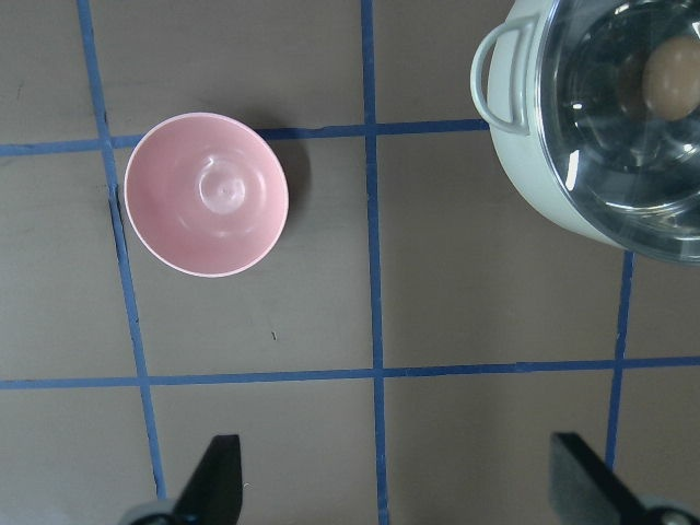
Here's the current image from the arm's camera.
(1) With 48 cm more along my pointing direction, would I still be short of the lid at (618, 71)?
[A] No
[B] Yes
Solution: [A] No
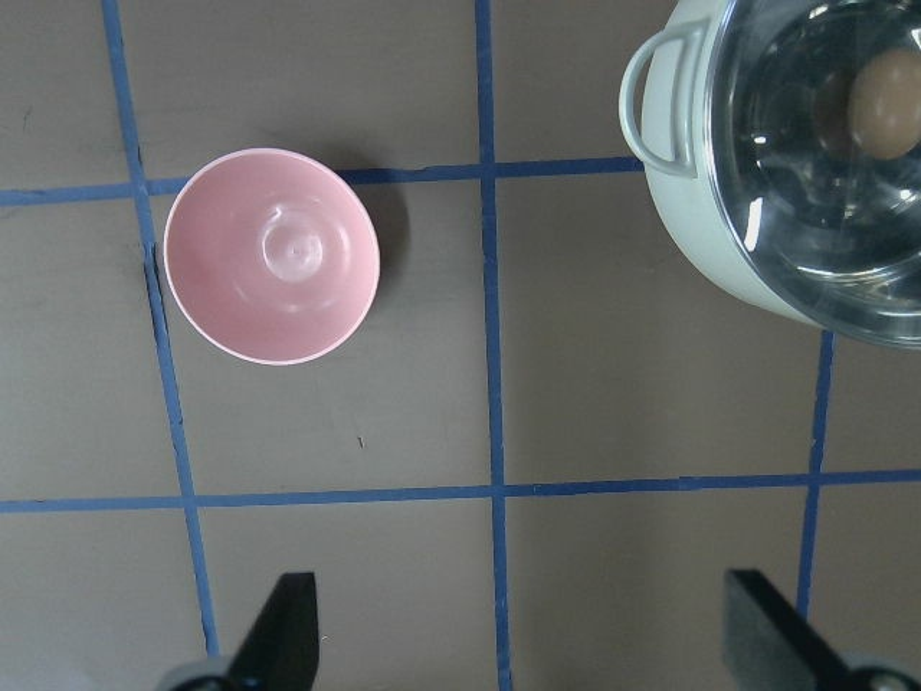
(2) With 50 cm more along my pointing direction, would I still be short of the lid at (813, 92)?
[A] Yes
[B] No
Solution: [B] No
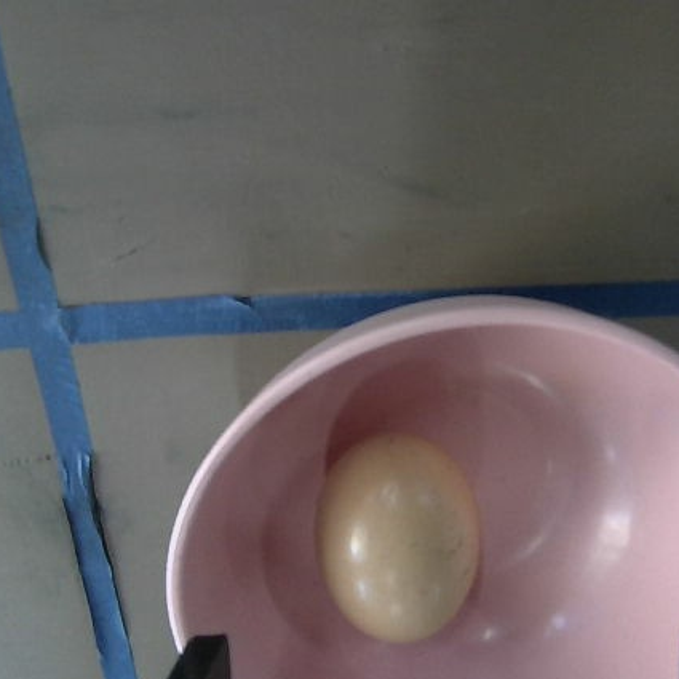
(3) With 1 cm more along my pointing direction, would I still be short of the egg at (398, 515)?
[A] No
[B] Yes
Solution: [B] Yes
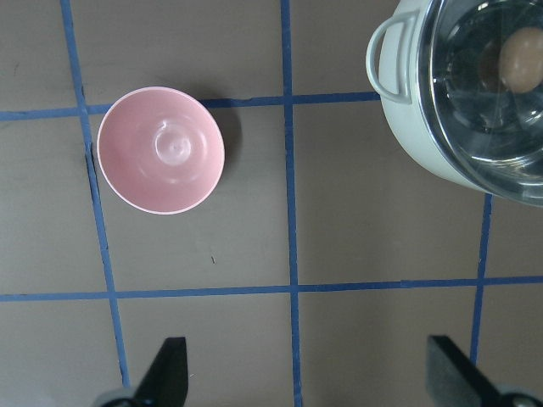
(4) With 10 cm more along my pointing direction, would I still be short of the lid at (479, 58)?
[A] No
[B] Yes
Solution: [B] Yes
